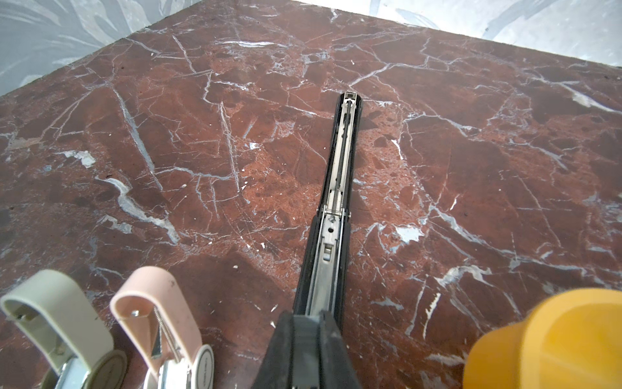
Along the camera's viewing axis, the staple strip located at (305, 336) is 82 millimetres out.
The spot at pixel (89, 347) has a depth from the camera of 117 millimetres.
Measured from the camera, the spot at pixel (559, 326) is 95 millimetres away.
